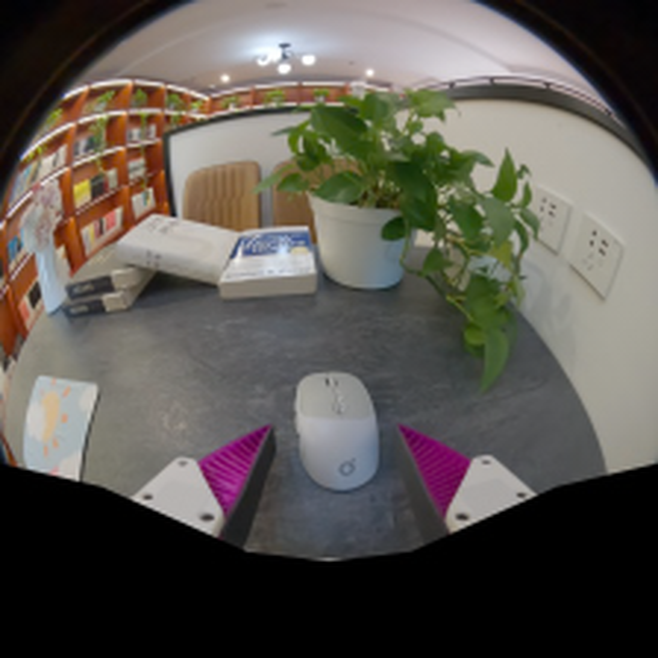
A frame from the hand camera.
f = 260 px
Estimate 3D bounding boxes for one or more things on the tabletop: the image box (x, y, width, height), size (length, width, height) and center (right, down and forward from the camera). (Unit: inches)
white computer mouse: [294, 373, 85, 118]; [3.8, 2.3, 1.6]; [0.2, 3.1, 7.5] in

